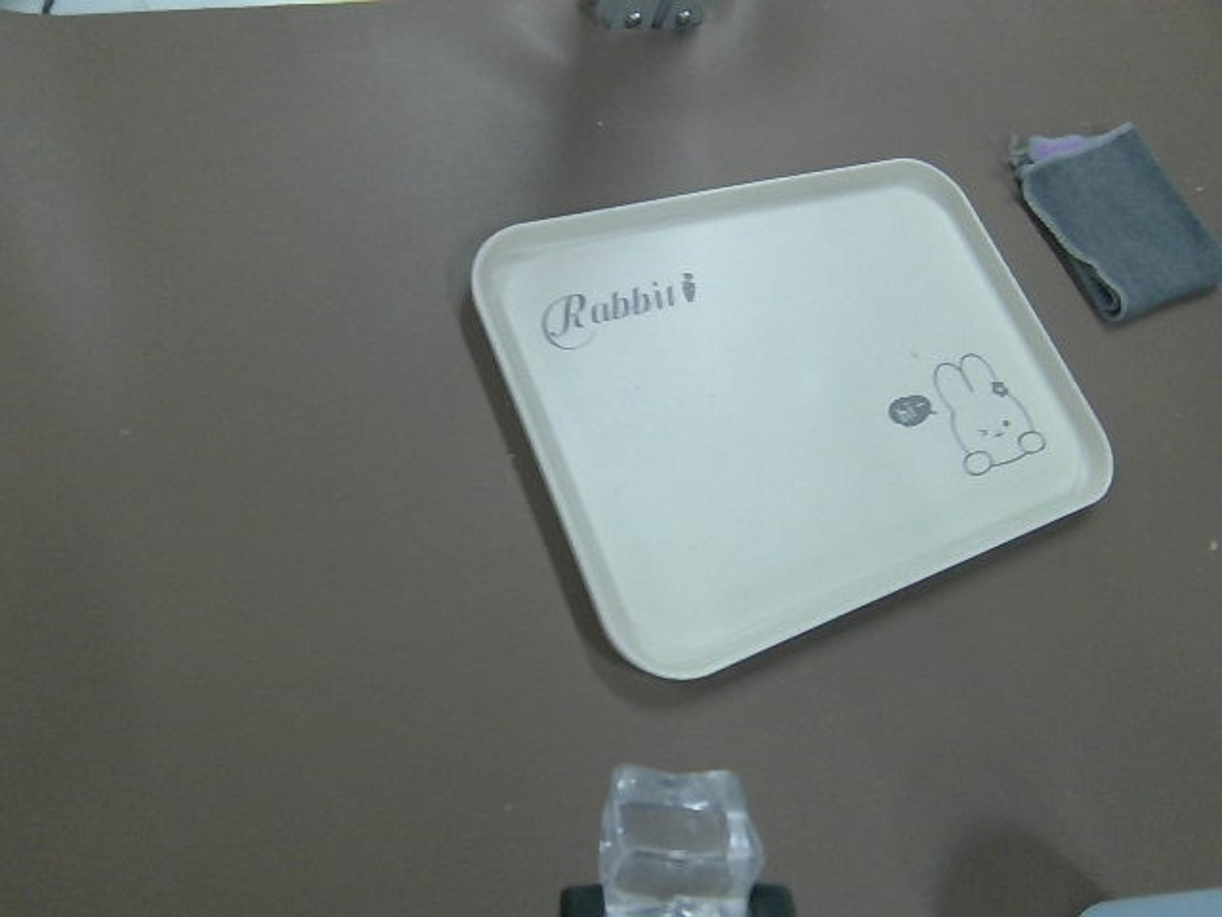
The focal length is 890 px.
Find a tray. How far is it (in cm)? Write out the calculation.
Position in the image: (795, 396)
Opposite edges: (717, 189), (880, 597)
Apparent size = √((880 − 717)² + (597 − 189)²) = 439 px
Real size ≈ 22.4 cm
Distance from the camera = focal length × real size ÷ apparent size = 890 × 22.4 ÷ 439 = 45.4 cm
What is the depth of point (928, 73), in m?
0.574
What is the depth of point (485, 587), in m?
0.357
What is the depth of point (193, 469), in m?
0.339
